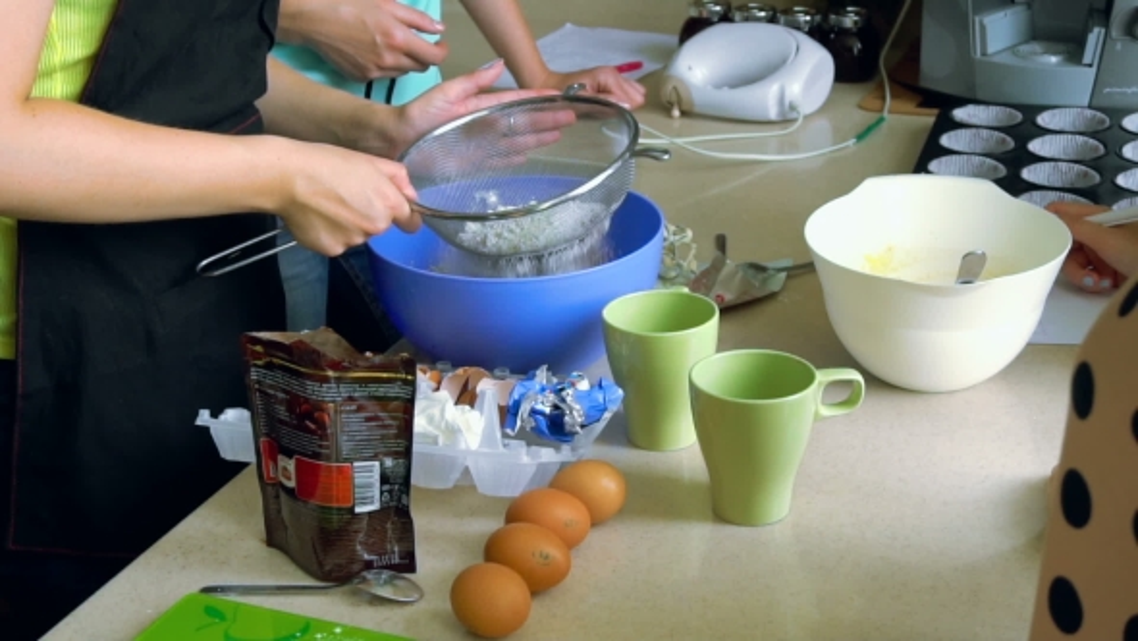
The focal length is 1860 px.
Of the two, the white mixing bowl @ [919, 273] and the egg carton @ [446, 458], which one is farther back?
white mixing bowl
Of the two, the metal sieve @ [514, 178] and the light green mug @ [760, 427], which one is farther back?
metal sieve
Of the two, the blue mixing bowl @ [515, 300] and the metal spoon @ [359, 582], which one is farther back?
blue mixing bowl
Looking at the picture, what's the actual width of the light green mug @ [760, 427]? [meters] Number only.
0.08
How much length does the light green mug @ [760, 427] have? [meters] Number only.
0.12
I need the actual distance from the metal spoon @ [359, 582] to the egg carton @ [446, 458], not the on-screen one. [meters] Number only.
0.12
